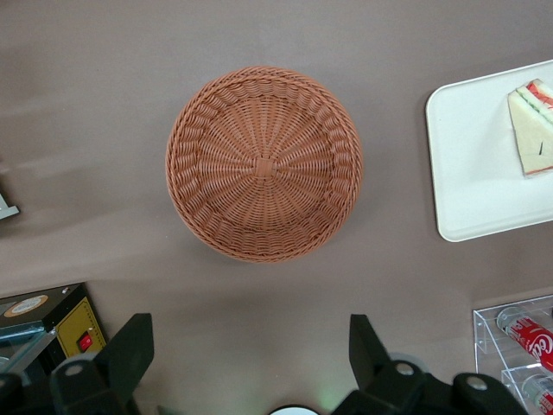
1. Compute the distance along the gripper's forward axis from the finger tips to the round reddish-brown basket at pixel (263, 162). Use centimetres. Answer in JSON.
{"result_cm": 38.8}
